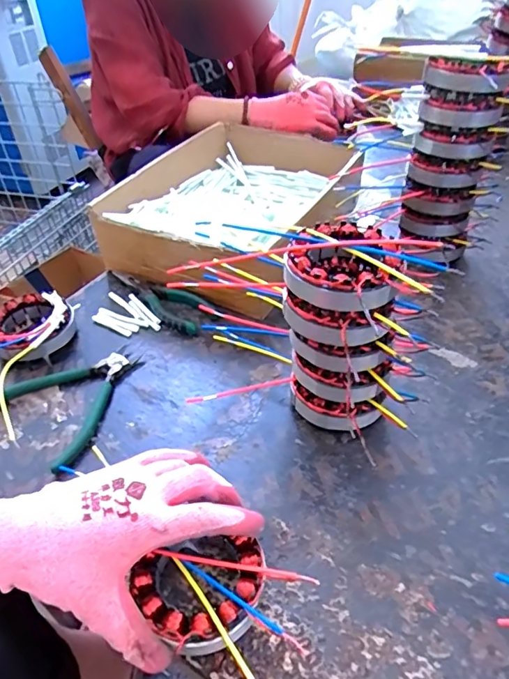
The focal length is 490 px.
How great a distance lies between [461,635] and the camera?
0.313m

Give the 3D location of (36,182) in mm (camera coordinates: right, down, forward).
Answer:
(-609, -439, 1378)

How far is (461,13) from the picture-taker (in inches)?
51.61

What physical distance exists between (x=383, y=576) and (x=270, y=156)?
62.4 cm

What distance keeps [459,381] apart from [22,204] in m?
1.361

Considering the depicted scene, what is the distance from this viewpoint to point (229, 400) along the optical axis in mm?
467

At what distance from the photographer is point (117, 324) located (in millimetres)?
543

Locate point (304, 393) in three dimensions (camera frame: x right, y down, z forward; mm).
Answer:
(44, 48, 438)

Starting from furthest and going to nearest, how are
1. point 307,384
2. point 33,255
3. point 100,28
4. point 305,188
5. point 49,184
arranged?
point 49,184 → point 33,255 → point 100,28 → point 305,188 → point 307,384

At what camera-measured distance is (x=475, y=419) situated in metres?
0.444

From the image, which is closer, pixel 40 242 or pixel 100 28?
pixel 100 28

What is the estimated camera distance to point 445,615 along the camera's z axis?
12.69 inches

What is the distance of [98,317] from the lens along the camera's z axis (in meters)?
0.552

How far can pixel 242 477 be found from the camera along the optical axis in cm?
40.4

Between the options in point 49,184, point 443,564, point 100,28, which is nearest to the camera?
point 443,564

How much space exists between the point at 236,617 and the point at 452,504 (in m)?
0.187

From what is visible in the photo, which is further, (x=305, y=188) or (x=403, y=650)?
(x=305, y=188)

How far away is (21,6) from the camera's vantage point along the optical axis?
1519 mm

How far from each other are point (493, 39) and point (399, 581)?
2.792 feet

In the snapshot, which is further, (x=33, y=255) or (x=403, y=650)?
(x=33, y=255)

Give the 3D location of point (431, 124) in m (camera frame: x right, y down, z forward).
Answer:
(0.194, -0.236, 0.541)

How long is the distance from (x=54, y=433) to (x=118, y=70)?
74.7 cm

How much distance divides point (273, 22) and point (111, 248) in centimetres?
147.0
